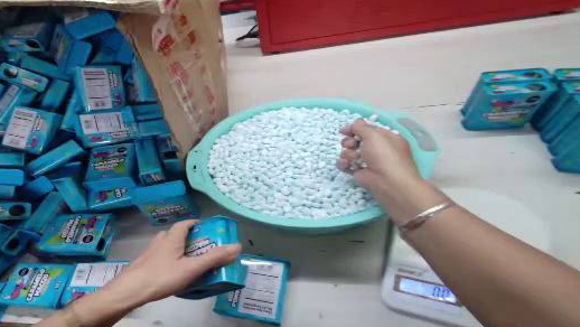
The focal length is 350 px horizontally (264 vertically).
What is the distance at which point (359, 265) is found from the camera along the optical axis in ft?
1.659

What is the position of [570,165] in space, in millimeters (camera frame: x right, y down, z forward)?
(375, 6, 624)

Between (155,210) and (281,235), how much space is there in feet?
0.630

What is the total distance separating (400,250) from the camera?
0.500 metres

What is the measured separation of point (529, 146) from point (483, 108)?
11.2 cm

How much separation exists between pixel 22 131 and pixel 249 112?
0.395 metres

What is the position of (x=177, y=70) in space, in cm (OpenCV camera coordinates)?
(-14.1, -15.6, 42.9)

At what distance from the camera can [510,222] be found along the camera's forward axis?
0.544 metres

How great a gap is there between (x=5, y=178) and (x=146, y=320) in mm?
352

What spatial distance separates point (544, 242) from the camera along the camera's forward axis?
52.2 centimetres

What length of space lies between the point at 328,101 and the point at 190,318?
1.596ft

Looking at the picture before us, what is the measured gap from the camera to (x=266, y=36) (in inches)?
35.28

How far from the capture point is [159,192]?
0.491 m

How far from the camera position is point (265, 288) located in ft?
1.448

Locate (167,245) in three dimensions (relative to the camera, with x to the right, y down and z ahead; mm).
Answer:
(-126, 114, 346)

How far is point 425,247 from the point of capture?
36.8 cm

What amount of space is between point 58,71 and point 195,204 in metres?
0.405

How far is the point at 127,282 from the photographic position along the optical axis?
28.8 centimetres
